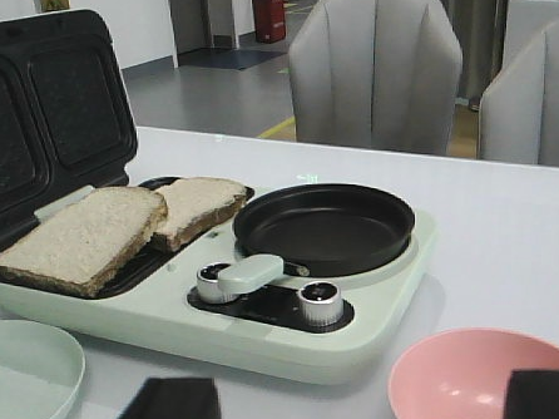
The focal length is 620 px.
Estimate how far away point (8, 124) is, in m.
0.559
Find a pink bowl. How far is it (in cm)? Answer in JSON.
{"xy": [449, 378], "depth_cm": 42.5}
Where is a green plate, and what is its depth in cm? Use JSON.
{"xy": [15, 370], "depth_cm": 48.5}
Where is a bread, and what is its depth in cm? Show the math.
Position in the image: (79, 249)
Endpoints: (31, 287), (155, 193)
Size in the image = √((155 − 31)² + (287 − 193)²) = 156 px
Real size ≈ 13.3 cm
Distance from the camera = focal length × real size ÷ size in the image = 620 × 13.3 ÷ 156 = 52.9 cm
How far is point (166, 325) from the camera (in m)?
0.453
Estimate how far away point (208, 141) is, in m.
1.034
